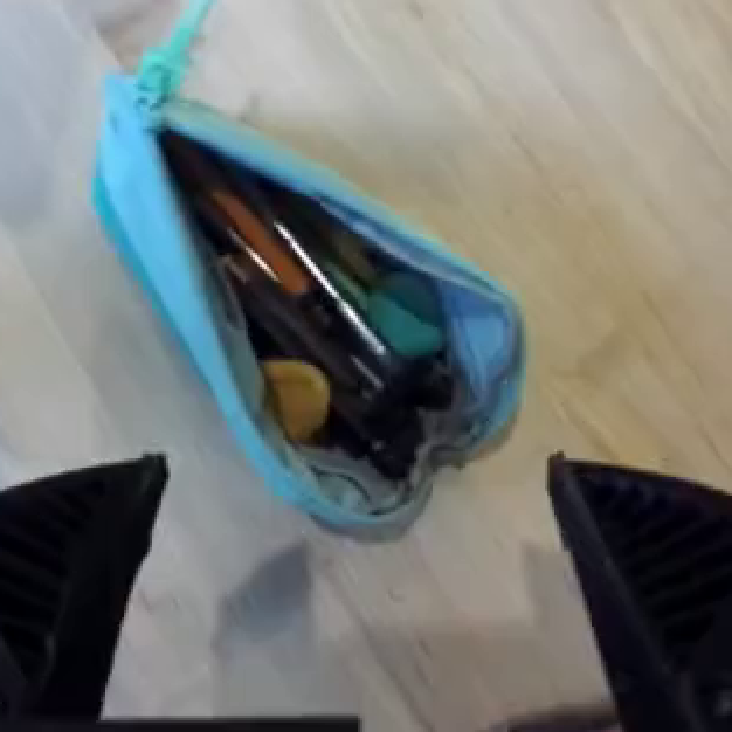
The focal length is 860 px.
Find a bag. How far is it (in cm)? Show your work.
Position in the image: (330, 482)
Edge pixels: (105, 100), (460, 463)
Apparent size = √((460 − 105)² + (463 − 100)²) = 508 px
Real size ≈ 21.7 cm
Distance from the camera = focal length × real size ÷ apparent size = 860 × 21.7 ÷ 508 = 36.7 cm
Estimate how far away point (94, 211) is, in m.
0.428
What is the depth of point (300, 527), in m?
0.397
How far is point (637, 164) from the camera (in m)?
0.426
